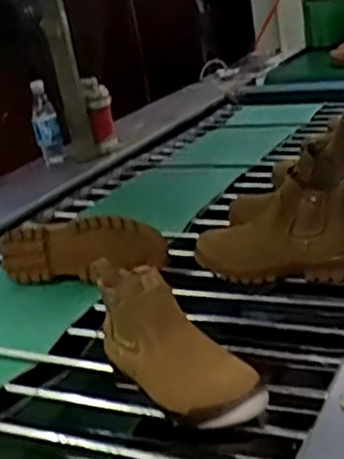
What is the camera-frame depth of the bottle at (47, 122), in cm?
173.1
